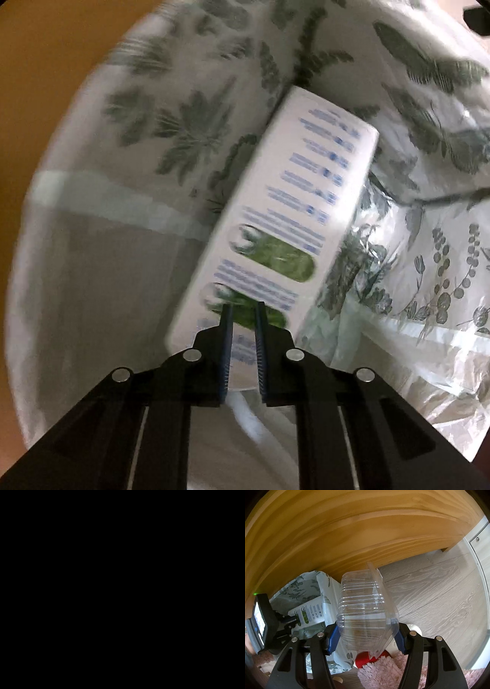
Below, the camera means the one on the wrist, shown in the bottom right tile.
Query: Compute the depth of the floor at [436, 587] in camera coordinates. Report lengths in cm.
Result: 31.7
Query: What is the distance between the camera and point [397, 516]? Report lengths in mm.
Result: 106
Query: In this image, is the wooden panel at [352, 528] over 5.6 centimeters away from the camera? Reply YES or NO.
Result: YES
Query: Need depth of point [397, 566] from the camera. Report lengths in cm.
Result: 32.8
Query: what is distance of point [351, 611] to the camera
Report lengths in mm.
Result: 85
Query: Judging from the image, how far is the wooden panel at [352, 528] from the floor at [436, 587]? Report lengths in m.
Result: 0.383
